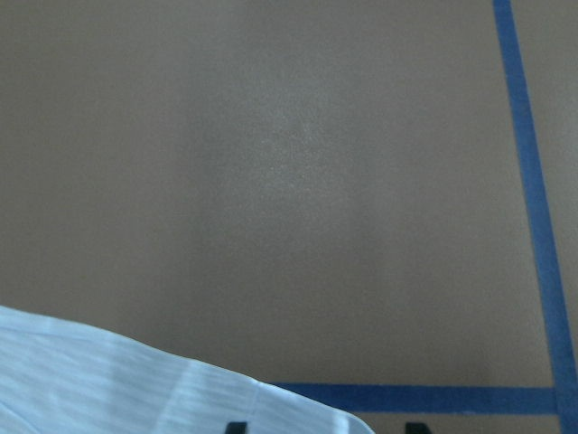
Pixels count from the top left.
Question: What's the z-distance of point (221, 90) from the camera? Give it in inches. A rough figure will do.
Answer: 8

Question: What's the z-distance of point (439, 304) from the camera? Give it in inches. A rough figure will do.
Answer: 7

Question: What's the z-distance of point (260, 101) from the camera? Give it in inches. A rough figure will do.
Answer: 8

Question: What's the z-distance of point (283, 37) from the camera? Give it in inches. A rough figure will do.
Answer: 8

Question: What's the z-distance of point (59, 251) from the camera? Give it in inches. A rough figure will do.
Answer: 7

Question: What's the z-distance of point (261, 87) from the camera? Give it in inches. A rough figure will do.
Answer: 8

